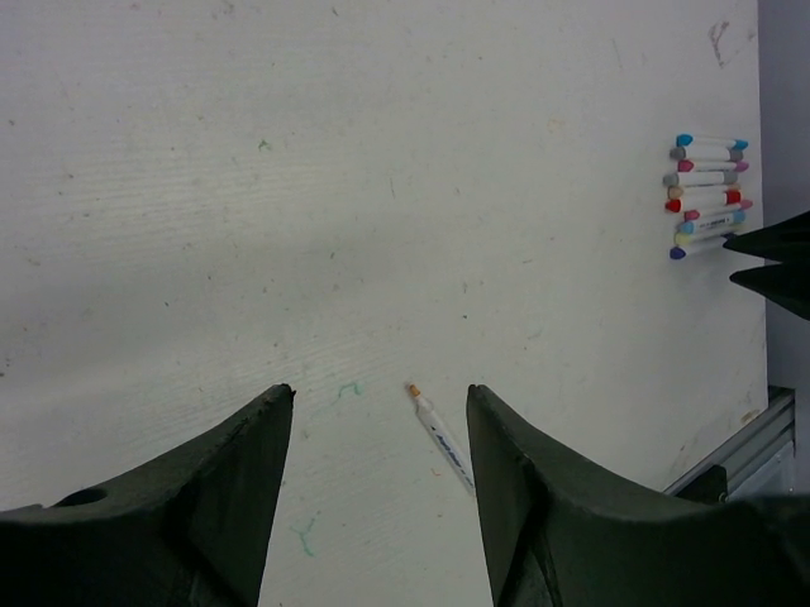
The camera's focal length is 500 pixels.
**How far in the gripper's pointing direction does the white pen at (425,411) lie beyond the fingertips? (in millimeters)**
88 mm

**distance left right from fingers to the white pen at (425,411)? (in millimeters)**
Right by 17 mm

